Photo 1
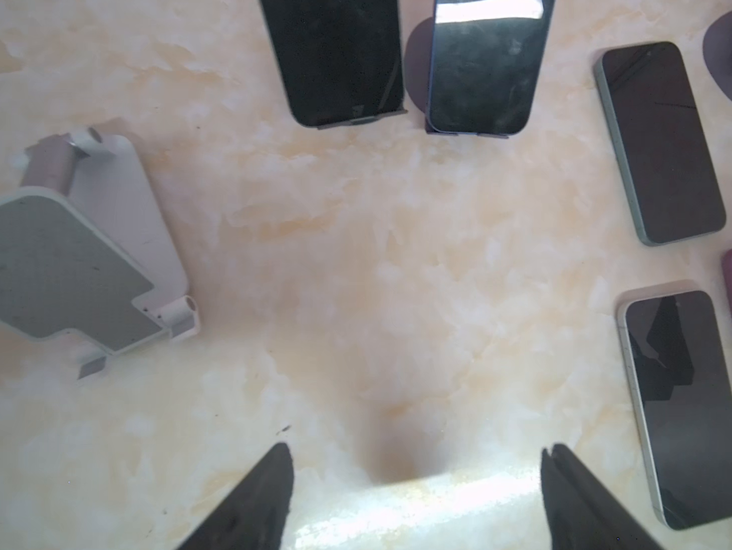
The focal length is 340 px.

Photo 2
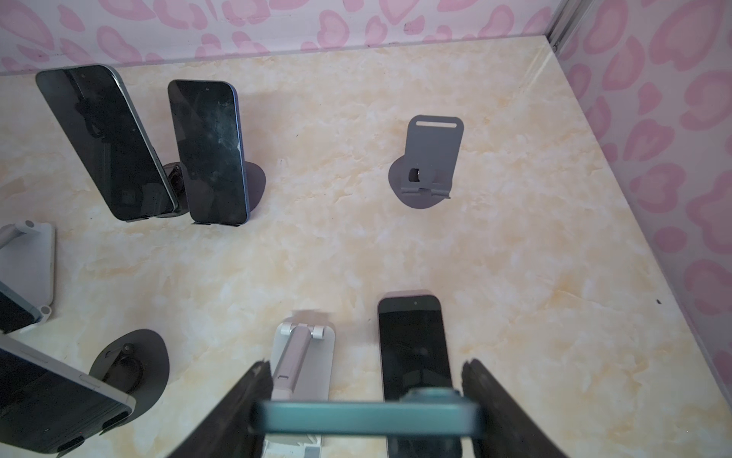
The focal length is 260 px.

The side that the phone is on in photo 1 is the right.
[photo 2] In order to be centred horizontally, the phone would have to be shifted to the right.
